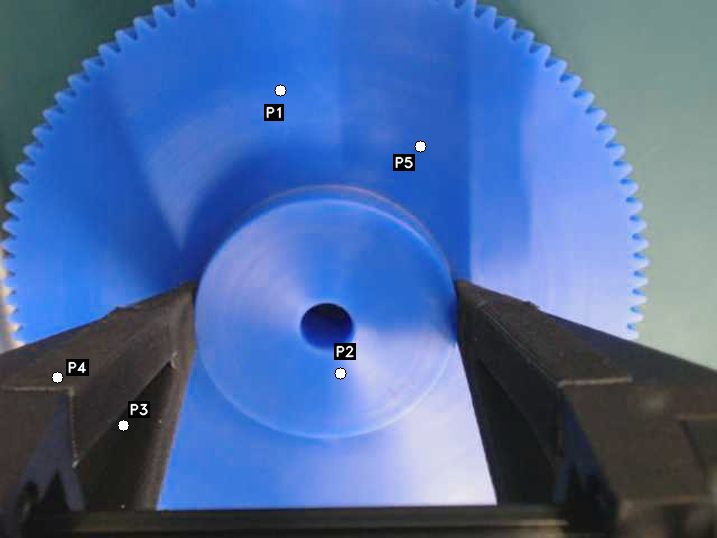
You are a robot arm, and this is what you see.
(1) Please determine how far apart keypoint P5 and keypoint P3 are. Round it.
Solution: 9 cm
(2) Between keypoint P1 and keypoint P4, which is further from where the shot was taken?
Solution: keypoint P1
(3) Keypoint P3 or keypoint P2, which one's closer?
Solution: keypoint P3
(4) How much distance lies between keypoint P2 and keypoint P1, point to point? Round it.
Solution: 7 cm
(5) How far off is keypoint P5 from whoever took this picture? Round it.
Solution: 17 cm
